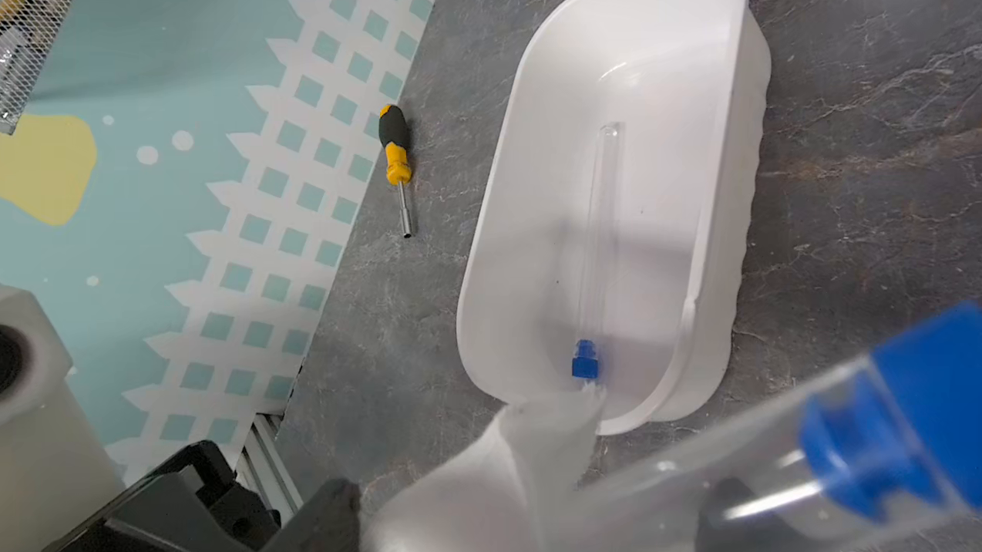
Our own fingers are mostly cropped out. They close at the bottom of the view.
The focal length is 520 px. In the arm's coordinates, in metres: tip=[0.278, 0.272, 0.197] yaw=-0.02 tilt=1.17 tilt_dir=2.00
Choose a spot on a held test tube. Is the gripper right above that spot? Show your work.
Held test tube: pixel (738, 481)
Where the gripper would land: (853, 535)
Gap right in the image ≈ 0.041 m (measured in the arm's xy plane; from this camera angle, the point appears left of the landing spot)
Gap up in the image ≈ 0.004 m
Image right, in the arm's axes = (cos(yaw), sin(yaw)) = (cos(-0.02), sin(-0.02)) = (1.000, -0.020)
Image up, in the arm's axes = (-sin(yaw), cos(yaw)) = (0.020, 1.000)
Move = gap right * image right + gap up * image up = 0.041 * (1.000, -0.020) + 0.004 * (0.020, 1.000) = (0.041, 0.003) m
Goal = tip + move = (0.278, 0.272) + (0.041, 0.003) = (0.319, 0.275) m
Length of the move = sqrt(0.041^2 + 0.003^2) = 0.041 m
Lined up (within 0.02 m)? 0.041 >= 0.02, so no
